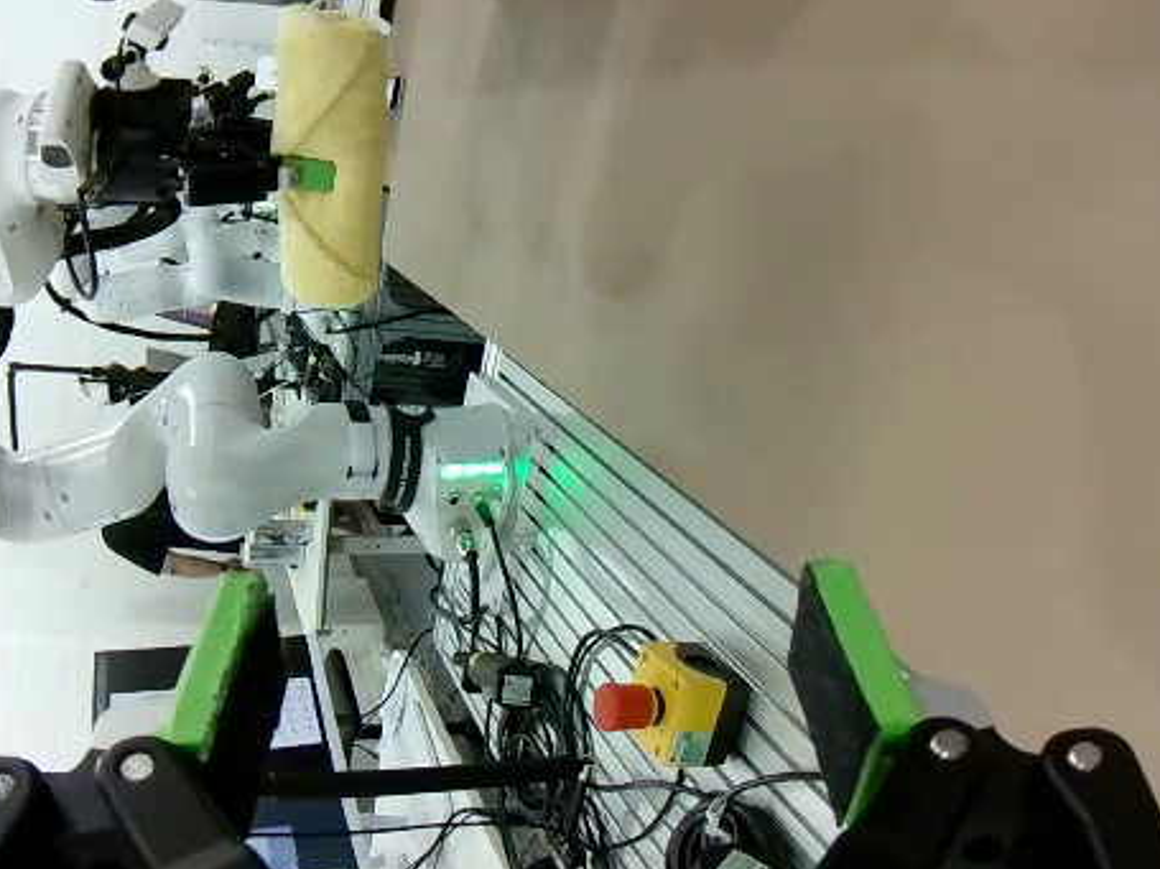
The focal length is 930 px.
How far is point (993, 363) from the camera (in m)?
0.32
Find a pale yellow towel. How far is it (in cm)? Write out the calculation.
Position in the image: (335, 156)
Edges: (319, 304), (338, 11)
Apparent size = sqrt((338 - 319)**2 + (304 - 11)**2) = 294 px
True size ~ 21.2 cm
Depth = focal length * true size / apparent size = 930 * 21.2 / 294 = 67.1 cm
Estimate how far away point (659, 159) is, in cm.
55.4
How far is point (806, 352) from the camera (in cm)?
41.7
